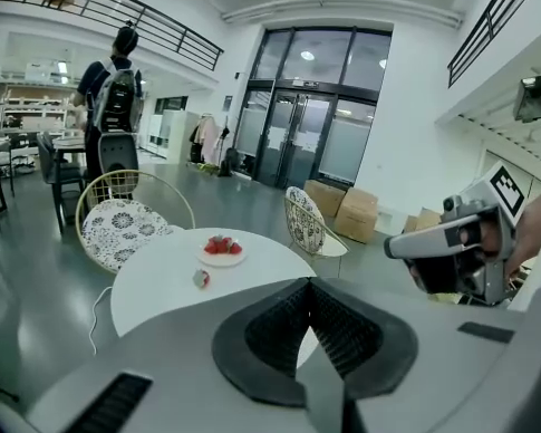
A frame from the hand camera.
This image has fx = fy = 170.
(1) From this vantage point, how far off is the strawberry seen at (201, 279)?
Solution: Maybe 0.4 m.
(2) Work out how far the spot at (335, 137) is from the camera's viewpoint.
Solution: That's 3.1 m.
(3) Not the pixel distance, the real one: how far is the strawberry seen at (201, 279) from the spot at (322, 167)?
Solution: It comes to 3.5 m.
(4) depth from camera for the spot at (347, 111)
Solution: Approximately 2.8 m.
